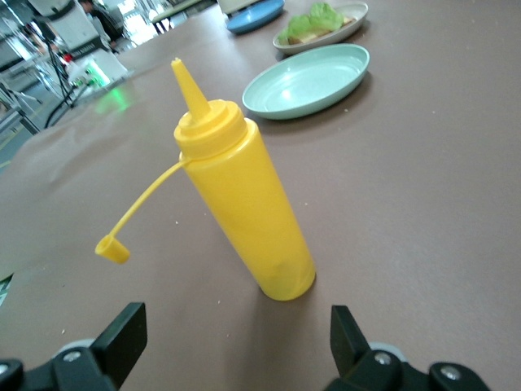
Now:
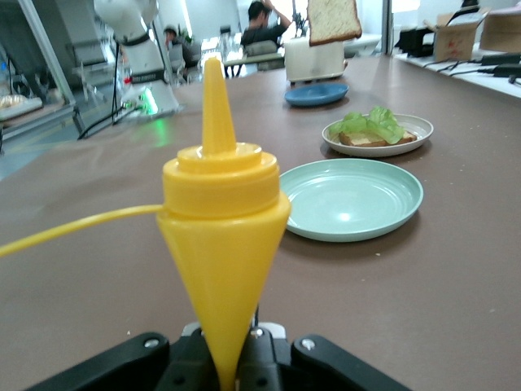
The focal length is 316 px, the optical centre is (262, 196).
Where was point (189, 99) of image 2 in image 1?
[134, 62]
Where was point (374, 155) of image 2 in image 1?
[323, 44]
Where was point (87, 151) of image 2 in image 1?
[60, 135]
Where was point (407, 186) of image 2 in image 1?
[355, 56]
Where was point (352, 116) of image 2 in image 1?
[295, 19]
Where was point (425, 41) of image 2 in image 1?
out of view
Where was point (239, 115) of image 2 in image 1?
[190, 58]
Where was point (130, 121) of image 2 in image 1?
[86, 99]
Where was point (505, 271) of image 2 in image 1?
[440, 86]
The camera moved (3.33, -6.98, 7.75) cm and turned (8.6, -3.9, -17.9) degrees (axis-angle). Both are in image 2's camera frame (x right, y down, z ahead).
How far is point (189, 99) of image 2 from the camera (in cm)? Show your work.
Match in image 1: (134, 62)
Lens distortion: small
With the camera's turn undone = (134, 62) rotated by (-8.6, 3.9, 17.9) degrees = (201, 90)
Shift in x = 201 − 189 = 12 px
Pixels from centre = 201 − 262 = -61 px
Depth = (focal length × move right − pixels from centre × move ahead) ÷ shift = (316 × 3.33 − (-61) × 7.75) ÷ 12 = (1052.28 − (-472.75)) ÷ 12 = 1525.03 ÷ 12 = 127.1 cm
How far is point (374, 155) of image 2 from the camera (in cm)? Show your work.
Match in image 1: (323, 44)
Lens distortion: small
With the camera's turn undone = (323, 44) rotated by (-8.6, 3.9, 17.9) degrees = (377, 124)
Shift in y = 124 − 155 = -31 px
Pixels from centre = 124 − 196 = -72 px
Depth = (focal length × move down − pixels from centre × move ahead) ÷ shift = (316 × (-6.98) − (-72) × 7.75) ÷ (-31) = (-2205.68 − (-558)) ÷ (-31) = -1647.68 ÷ (-31) = 53.2 cm
